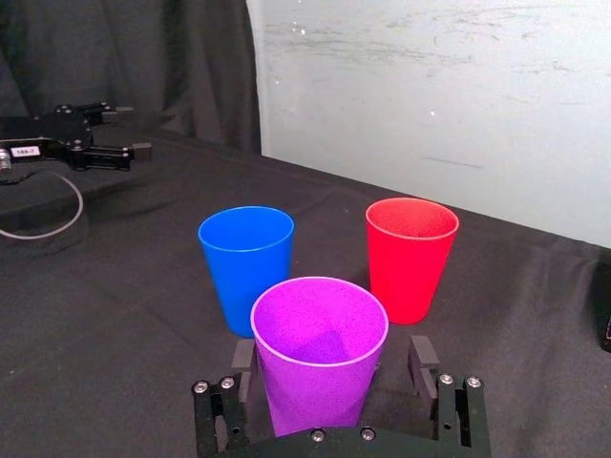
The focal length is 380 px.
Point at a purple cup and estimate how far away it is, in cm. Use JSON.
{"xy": [319, 326], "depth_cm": 20.5}
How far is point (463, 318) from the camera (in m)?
0.29
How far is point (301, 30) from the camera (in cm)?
82.2
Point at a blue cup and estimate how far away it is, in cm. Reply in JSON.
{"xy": [246, 240], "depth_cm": 28.9}
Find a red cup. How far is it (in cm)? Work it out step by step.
Position in the image: (404, 283)
Edge pixels: (369, 247), (441, 272)
Apparent size = √((441 - 369)² + (272 - 247)²) = 76 px
True size ≈ 5.2 cm
Distance from the camera = focal length × true size / apparent size = 380 × 5.2 / 76 = 26.0 cm
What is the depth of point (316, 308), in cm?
20.2
